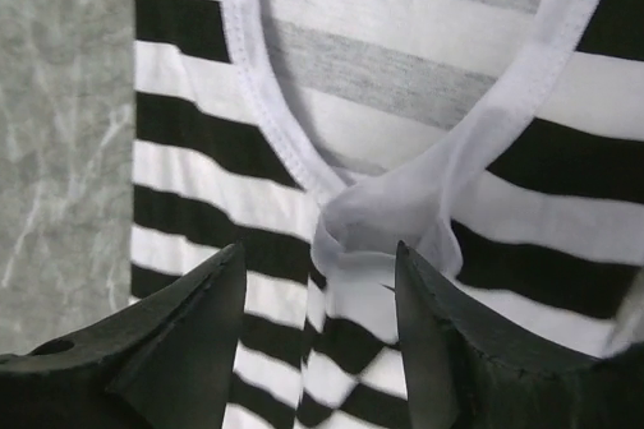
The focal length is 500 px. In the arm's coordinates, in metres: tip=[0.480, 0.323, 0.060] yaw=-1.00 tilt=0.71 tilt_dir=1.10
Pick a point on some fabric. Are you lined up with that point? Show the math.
Fabric: at (534, 198)
Where the gripper would land, going straight down: (354, 228)
Offset right in the image: about 0.056 m
Offset up in the image: about 0.015 m
Image right, in the arm's axes = (cos(yaw), sin(yaw)) = (cos(-1.00), sin(-1.00)) = (0.540, -0.841)
Image up, in the arm's axes = (-sin(yaw), cos(yaw)) = (0.841, 0.540)
Move = offset right * image right + offset up * image up = 0.056 * (0.540, -0.841) + 0.015 * (0.841, 0.540) = (0.043, -0.039) m
Goal = tip + move = (0.480, 0.323) + (0.043, -0.039) = (0.523, 0.284) m
Distance to move = sqrt(0.043^2 + (-0.039)^2) = 0.058 m
Lined up (within 0.02 m)? 0.058 >= 0.02, so no
